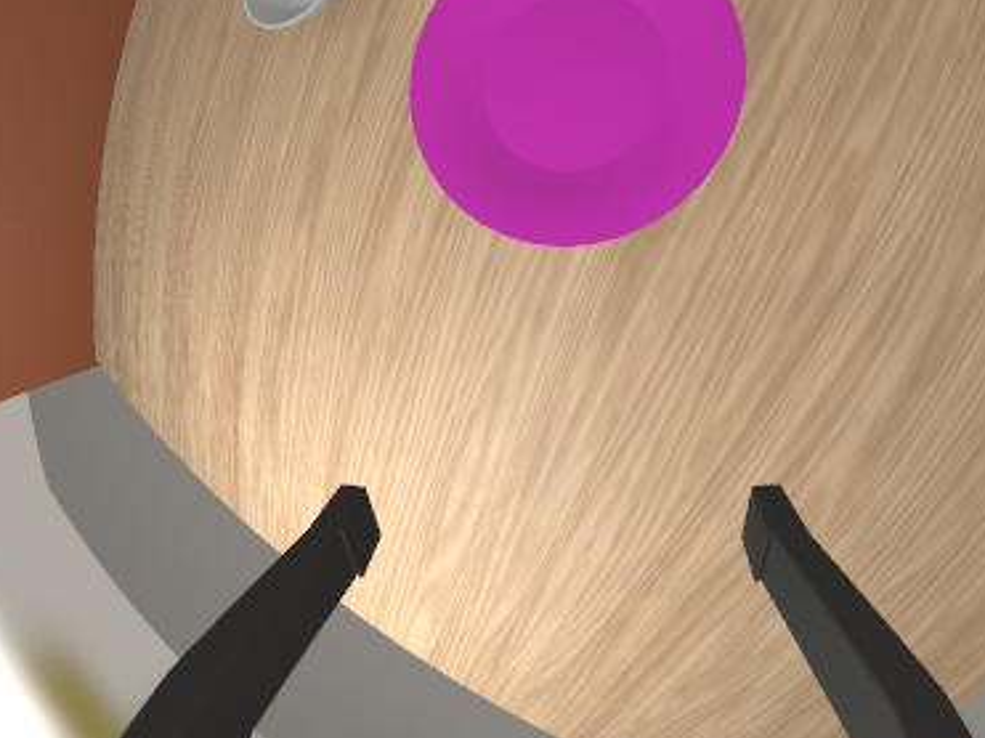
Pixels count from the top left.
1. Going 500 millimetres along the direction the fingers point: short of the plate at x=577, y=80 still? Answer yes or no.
no
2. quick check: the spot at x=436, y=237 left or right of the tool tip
left
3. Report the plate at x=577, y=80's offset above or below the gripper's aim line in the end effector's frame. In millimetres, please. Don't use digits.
one hundred six millimetres up
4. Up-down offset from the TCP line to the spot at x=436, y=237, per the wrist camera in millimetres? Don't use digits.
eight millimetres up
